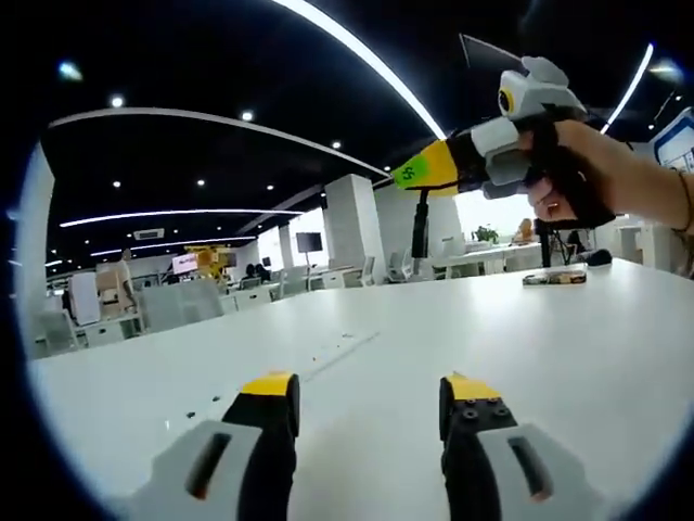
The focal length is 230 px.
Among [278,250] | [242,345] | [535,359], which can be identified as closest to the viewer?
[535,359]

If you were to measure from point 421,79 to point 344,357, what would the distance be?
2.98 meters

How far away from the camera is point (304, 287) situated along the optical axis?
2.62 m

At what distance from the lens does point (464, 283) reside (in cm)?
56.3

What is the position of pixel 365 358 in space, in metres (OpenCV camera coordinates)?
(0.001, 0.100, 0.235)

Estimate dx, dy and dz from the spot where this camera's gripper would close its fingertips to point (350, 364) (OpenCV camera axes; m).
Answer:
(-0.013, 0.052, 0.102)

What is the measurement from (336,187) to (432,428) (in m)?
4.54

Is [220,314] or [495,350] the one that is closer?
[495,350]

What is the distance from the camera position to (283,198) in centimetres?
511.3

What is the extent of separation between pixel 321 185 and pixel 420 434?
17.462 ft

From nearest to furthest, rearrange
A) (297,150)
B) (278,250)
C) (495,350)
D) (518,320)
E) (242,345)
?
(495,350), (518,320), (242,345), (297,150), (278,250)

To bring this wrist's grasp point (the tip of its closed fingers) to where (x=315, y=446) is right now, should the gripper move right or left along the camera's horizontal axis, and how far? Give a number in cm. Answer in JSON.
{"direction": "left", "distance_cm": 2.8}

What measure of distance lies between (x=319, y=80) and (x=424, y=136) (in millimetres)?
2234

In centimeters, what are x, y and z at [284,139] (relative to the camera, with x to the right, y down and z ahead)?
(-120.3, -189.7, 288.1)

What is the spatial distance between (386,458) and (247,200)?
550.1 cm

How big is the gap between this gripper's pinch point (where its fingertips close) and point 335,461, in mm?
67

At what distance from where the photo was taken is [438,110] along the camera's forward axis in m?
2.62

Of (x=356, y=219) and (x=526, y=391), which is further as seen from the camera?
(x=356, y=219)

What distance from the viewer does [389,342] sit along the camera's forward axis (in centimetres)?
27.2

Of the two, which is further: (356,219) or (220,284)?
(356,219)

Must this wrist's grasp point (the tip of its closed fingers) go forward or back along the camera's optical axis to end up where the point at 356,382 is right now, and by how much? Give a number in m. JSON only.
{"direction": "forward", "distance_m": 0.061}

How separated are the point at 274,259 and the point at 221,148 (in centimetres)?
358.8

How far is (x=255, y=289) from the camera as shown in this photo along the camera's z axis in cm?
208.2

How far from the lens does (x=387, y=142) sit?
3.57m

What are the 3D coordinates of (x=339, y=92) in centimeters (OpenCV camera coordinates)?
(-30.3, -208.2, 214.9)

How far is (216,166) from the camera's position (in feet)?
9.53

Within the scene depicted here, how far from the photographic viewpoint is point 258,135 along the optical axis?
257.5 cm
